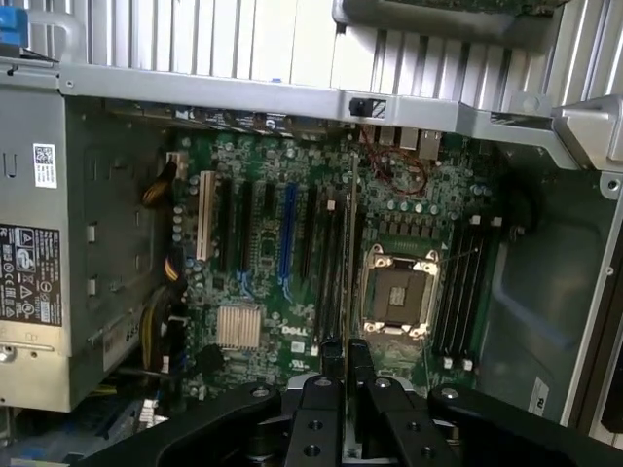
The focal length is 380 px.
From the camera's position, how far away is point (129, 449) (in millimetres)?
76

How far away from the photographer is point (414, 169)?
1.182 feet

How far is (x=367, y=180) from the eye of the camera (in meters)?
0.366

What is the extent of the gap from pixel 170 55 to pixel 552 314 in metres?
0.396

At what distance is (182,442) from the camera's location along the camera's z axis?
80 millimetres

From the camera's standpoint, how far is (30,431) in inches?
12.22

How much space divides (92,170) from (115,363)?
16.2cm

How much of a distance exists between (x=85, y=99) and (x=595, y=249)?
13.01 inches

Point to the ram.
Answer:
[349,264]

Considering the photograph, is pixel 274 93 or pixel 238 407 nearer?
pixel 238 407

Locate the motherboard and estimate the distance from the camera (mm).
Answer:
[253,291], 391 mm

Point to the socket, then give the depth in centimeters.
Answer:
(399,291), 38.4 centimeters

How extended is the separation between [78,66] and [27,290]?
0.141 metres

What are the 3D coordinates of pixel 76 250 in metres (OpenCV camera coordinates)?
(-0.151, 0.008, 0.244)

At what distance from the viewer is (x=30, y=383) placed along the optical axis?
9.98 inches

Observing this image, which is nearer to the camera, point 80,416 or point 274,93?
point 274,93

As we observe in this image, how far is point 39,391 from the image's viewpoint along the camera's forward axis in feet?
0.836

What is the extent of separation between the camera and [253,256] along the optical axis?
38.5 centimetres

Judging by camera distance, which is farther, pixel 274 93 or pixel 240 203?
pixel 240 203

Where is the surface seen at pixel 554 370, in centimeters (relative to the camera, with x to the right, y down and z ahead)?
(17.3, 9.4, 26.9)
